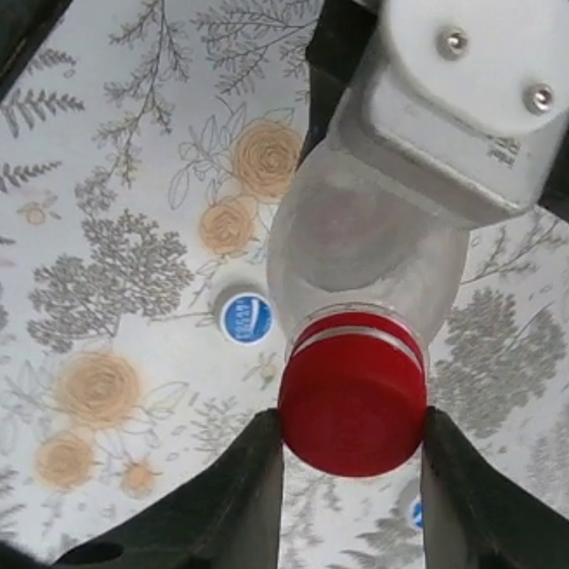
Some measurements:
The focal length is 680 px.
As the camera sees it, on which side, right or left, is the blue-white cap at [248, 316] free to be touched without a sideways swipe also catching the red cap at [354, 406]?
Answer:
Left.
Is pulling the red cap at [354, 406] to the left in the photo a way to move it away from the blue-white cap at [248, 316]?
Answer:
No.
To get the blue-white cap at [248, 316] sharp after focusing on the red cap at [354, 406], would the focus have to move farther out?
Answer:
Yes.
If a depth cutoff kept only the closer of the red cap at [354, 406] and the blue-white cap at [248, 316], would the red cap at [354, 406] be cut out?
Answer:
No.
